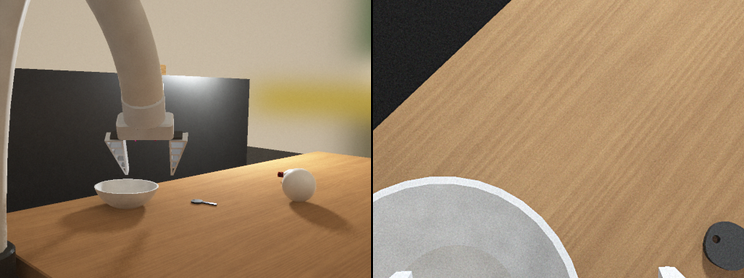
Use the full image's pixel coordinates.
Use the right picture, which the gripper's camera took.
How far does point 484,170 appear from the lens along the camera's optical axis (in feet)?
0.67

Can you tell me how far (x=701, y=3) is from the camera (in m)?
0.23

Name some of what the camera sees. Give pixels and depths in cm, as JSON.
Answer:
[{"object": "bowl", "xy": [448, 257], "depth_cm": 18.8}, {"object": "key", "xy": [742, 252], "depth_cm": 19.0}]

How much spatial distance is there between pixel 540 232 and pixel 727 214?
0.325 ft

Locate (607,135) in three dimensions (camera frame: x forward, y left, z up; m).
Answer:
(0.209, -0.026, 0.002)

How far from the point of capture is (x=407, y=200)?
0.562ft

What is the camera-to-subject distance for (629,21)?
22.6 centimetres

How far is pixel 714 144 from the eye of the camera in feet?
0.68

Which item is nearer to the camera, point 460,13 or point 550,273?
point 550,273

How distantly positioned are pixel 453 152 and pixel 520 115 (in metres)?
0.04

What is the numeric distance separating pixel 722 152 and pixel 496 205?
0.396ft

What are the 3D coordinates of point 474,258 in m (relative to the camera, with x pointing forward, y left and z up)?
(0.188, 0.040, -0.058)

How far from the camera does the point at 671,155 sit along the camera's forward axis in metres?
0.21

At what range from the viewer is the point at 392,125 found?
0.21 metres

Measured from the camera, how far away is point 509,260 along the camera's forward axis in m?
0.18

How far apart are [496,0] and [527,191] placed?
72.9 cm
